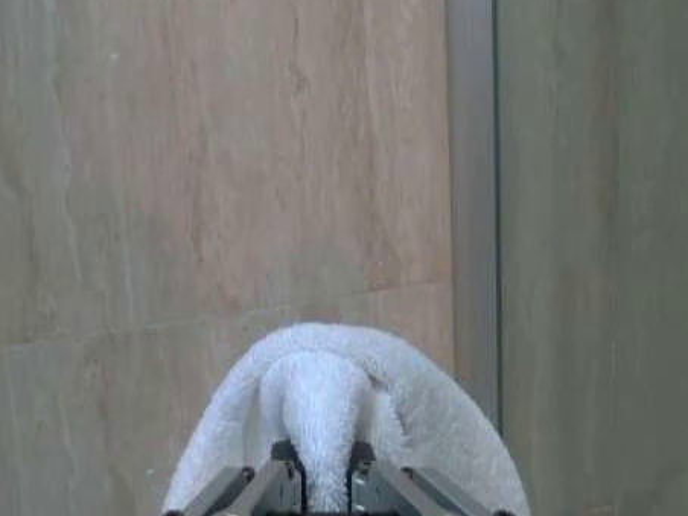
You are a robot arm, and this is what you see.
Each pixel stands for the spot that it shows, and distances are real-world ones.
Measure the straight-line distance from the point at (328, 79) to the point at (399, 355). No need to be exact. 0.31 m
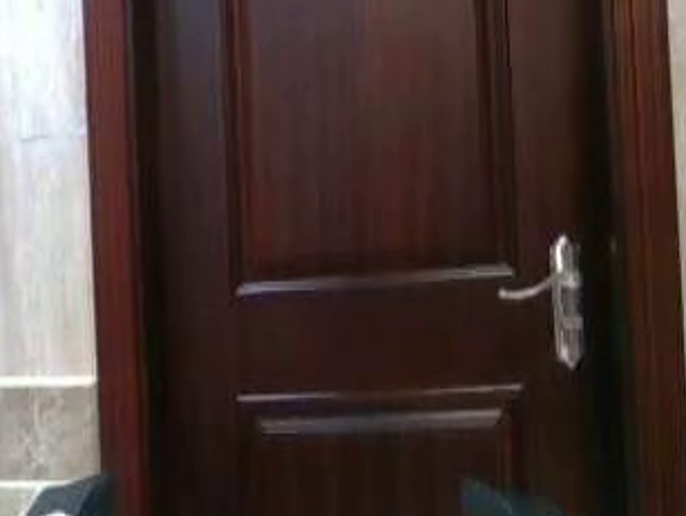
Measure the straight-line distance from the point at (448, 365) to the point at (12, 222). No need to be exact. 0.70 m
